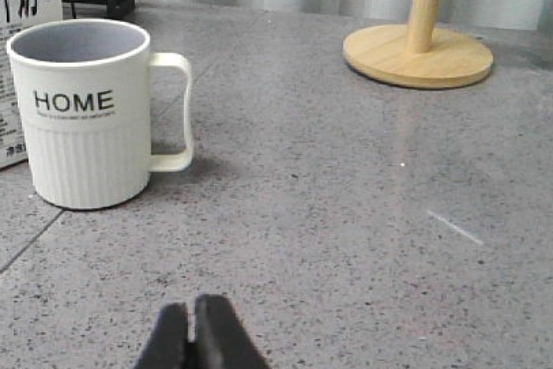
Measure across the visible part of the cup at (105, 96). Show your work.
Actual size ≈ 11.3 cm
Edge pixels: (91, 20), (126, 199)
Apparent size = √((126 - 91)² + (199 - 20)²) = 182 px
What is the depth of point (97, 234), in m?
0.39
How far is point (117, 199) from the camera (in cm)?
41.0
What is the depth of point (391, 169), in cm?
44.6
